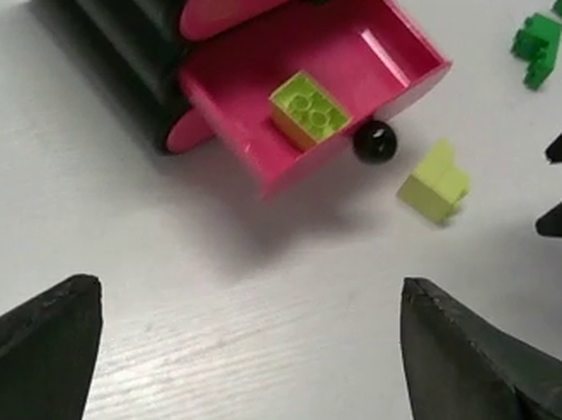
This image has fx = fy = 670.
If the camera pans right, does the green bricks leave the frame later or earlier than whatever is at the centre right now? later
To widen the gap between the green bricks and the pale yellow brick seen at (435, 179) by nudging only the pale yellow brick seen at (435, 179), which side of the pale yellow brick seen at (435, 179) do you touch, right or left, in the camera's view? right
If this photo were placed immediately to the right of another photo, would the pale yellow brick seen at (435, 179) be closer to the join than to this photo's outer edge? no
